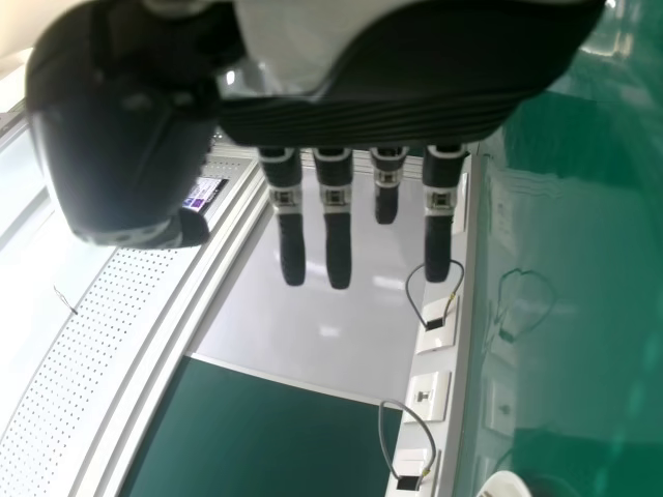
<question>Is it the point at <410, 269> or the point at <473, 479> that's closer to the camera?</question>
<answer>The point at <473, 479>.</answer>
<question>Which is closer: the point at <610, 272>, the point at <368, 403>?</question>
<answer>The point at <610, 272>.</answer>
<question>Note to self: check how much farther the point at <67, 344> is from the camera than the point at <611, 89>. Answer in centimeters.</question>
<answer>50.3cm.</answer>
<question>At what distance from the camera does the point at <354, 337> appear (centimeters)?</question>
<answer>75.2cm.</answer>
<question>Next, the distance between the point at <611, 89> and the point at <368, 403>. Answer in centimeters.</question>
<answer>60.0cm.</answer>
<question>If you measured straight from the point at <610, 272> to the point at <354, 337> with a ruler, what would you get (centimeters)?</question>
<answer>61.2cm.</answer>
